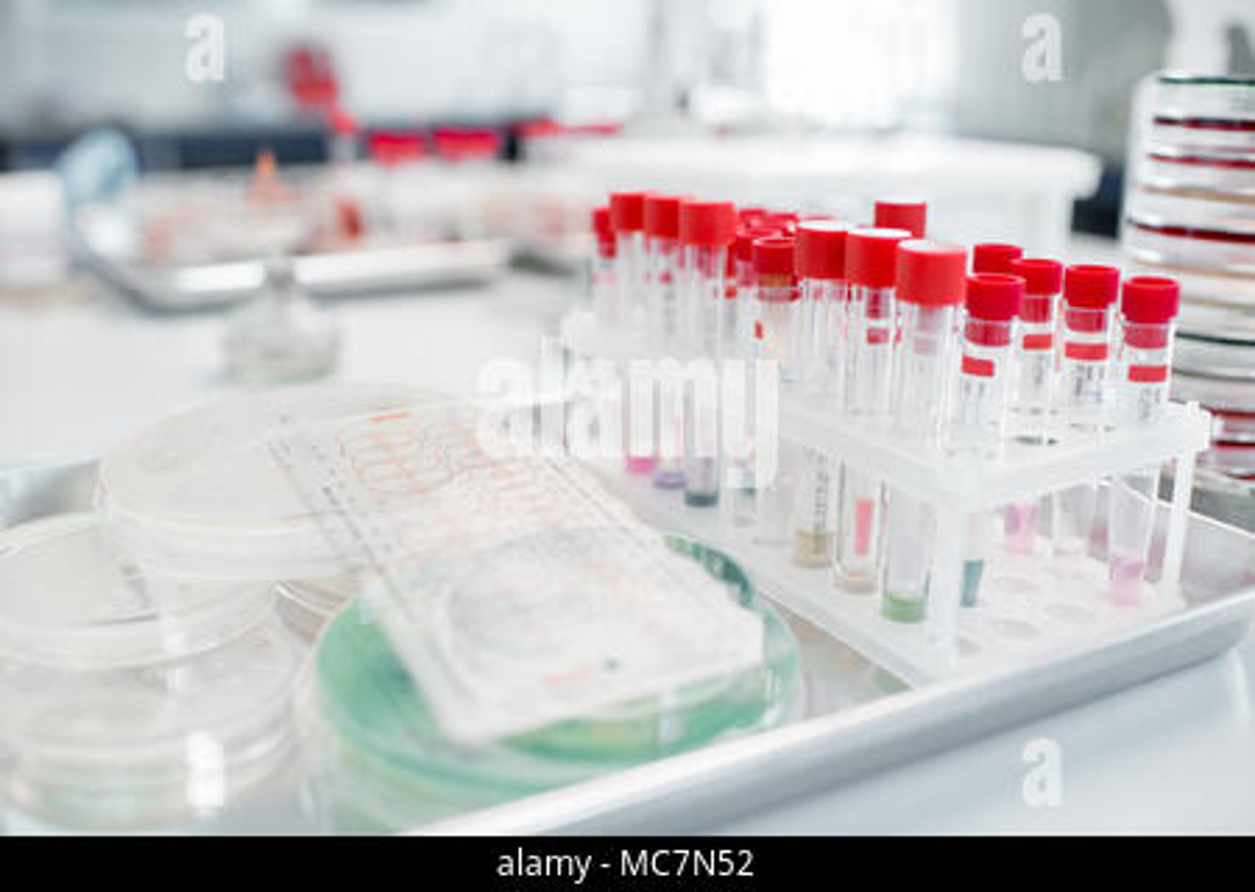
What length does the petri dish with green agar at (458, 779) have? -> 10.0 cm end to end.
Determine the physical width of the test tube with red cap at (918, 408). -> I'd put it at 1.3 cm.
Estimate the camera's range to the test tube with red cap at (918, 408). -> Roughly 42.2 cm from the viewpoint.
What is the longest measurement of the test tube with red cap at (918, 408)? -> I'd guess 8.7 cm.
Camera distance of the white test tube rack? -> 39.8 cm.
